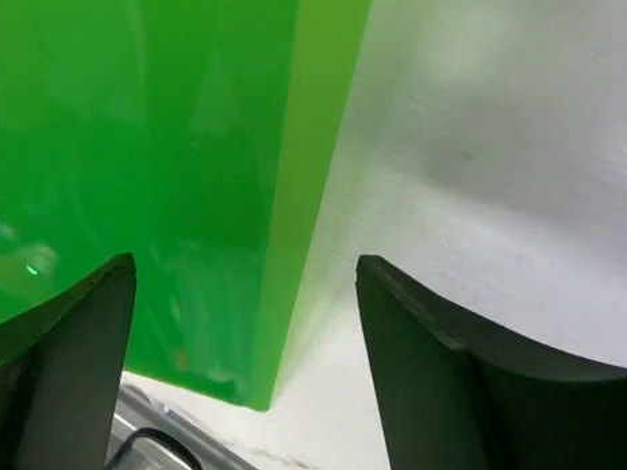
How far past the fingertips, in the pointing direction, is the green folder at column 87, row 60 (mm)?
roughly 69mm
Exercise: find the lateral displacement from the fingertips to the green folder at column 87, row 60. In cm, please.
left: 5.3cm
